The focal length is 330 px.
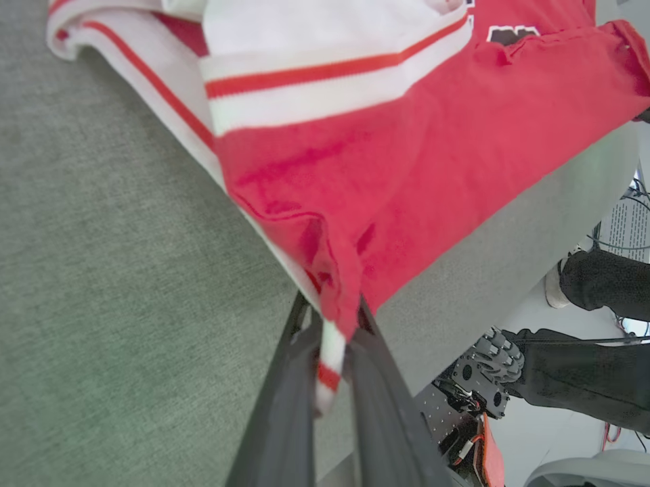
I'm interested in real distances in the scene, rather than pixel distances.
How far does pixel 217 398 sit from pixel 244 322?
0.102 ft

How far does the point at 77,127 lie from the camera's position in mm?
107

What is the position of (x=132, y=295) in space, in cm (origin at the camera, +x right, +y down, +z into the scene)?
(-6.6, 1.8, 11.7)

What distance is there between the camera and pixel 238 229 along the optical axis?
13.3cm

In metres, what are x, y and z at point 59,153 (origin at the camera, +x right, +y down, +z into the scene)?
(-0.084, -0.029, 0.105)

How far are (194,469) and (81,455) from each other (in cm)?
3.9

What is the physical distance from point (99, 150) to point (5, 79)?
0.032m

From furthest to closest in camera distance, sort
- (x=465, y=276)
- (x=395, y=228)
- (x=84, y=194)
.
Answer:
(x=465, y=276) > (x=395, y=228) > (x=84, y=194)

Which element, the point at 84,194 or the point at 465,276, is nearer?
the point at 84,194

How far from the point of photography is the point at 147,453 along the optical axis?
0.123 m

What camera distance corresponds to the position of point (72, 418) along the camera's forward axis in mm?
112

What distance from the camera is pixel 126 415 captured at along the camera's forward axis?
12.0 centimetres

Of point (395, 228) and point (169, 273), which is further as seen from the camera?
point (395, 228)

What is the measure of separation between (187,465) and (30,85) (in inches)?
5.58

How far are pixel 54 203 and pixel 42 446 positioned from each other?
7.9 cm

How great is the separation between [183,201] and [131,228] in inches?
0.75

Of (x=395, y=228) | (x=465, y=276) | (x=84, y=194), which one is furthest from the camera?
(x=465, y=276)

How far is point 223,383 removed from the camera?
13.5cm

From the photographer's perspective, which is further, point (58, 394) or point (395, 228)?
point (395, 228)

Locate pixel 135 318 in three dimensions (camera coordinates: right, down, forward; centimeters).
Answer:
(-6.6, 2.6, 11.8)

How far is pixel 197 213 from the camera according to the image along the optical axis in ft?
0.411

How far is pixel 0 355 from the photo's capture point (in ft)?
0.333

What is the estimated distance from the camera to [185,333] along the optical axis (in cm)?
12.7
